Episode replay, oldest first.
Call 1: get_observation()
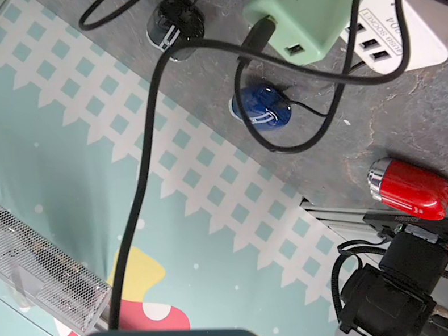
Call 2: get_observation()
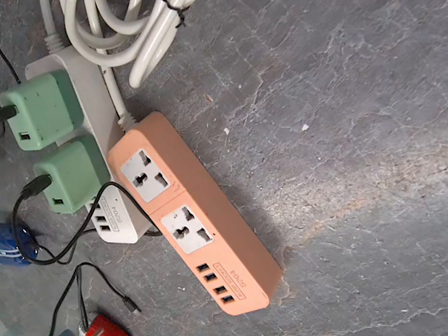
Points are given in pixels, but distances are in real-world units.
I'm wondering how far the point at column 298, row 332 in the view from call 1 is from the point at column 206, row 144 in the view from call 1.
About 41.7 centimetres
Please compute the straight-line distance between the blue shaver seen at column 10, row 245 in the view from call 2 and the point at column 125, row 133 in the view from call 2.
About 25.9 centimetres
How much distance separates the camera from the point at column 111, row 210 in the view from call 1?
About 75.5 centimetres
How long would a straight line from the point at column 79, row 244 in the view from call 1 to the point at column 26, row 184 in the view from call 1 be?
About 15.6 centimetres
